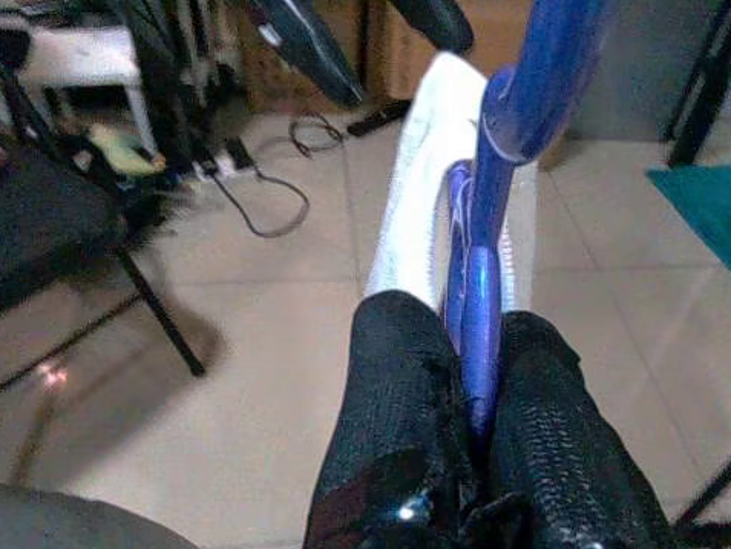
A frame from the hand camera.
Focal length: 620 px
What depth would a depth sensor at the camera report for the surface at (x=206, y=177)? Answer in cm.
151.6
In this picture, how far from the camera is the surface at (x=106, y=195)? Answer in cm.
93.8
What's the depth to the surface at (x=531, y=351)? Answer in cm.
7.9
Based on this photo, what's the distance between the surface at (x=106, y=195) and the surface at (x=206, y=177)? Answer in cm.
59.0
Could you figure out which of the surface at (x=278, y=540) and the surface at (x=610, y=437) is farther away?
surface at (x=278, y=540)
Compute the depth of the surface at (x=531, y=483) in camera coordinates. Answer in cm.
6.1
